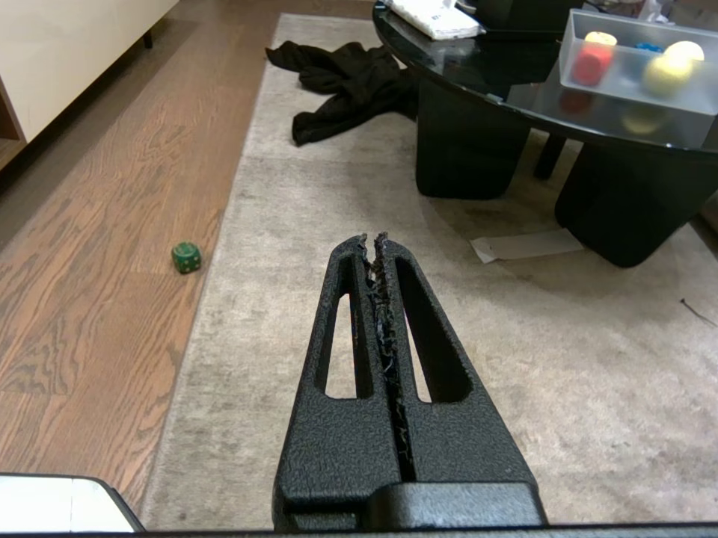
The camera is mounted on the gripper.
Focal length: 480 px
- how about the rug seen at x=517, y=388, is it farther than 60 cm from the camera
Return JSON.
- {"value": true}
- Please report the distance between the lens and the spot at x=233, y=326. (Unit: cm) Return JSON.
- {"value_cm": 90.3}
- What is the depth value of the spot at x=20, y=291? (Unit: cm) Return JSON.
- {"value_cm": 90.6}
